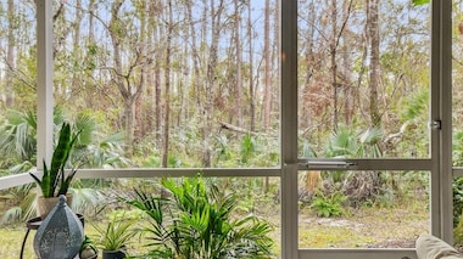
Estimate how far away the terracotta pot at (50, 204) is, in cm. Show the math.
Opposite edges: (36, 203), (71, 199)
Actual size ≈ 20.7 cm
Size in pixels = √((71 - 36)² + (203 - 199)²) = 35 px
Focal length ≈ 330 px
Depth = focal length · actual size / size in pixels = 330 · 20.7 / 35 = 195.2 cm
